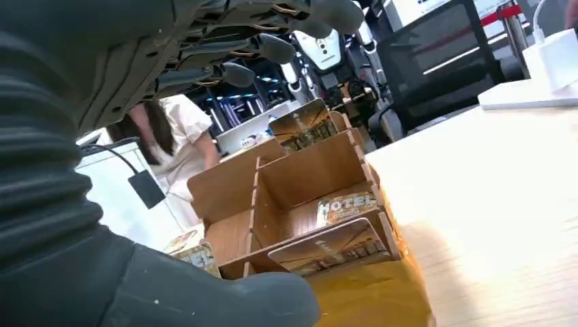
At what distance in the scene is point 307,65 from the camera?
2.428 metres

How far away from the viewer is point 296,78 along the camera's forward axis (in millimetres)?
2462

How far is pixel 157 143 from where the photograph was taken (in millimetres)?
1165
